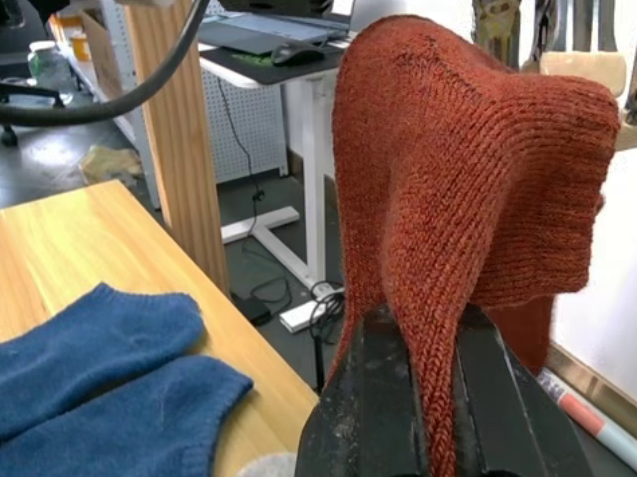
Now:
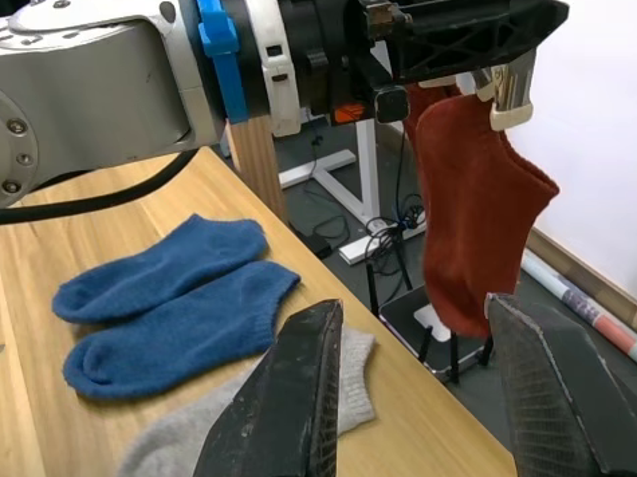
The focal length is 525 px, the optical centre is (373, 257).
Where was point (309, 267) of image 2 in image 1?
[263, 364]
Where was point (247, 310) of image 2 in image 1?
[170, 437]
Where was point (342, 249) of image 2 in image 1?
[283, 316]
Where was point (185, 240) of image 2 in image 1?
[85, 321]
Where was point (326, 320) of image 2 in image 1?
on the gripper
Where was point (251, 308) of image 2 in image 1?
[177, 434]
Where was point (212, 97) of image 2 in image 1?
moved
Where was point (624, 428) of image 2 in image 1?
on the gripper
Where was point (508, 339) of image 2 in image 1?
on the gripper
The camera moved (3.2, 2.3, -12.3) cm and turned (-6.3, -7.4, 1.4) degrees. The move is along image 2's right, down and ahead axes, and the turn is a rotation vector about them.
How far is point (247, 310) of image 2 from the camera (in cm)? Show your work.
Same point in image 1: (170, 437)
Lens distortion: small
Without the rotation = (170, 437) rotated by (6.3, 7.4, -1.4) degrees = (253, 373)
Disparity in y = 373 - 310 = 63 px
Pixels from centre = 373 - 257 = 116 px
Depth = (focal length × move down - pixels from centre × move ahead) / disparity = (525 × 2.3 - 116 × (-12.3)) / 63 = (1207.5 - (-1426.8)) / 63 = 2634.3 / 63 = 41.8 cm
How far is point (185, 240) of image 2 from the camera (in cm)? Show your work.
Same point in image 1: (85, 321)
Lens distortion: small
Without the rotation = (85, 321) rotated by (6.3, 7.4, -1.4) degrees = (170, 267)
Disparity in y = 267 - 240 = 27 px
Pixels from centre = 267 - 257 = 10 px
Depth = (focal length × move down - pixels from centre × move ahead) / disparity = (525 × 2.3 - 10 × (-12.3)) / 27 = (1207.5 - (-123)) / 27 = 1330.5 / 27 = 49.3 cm
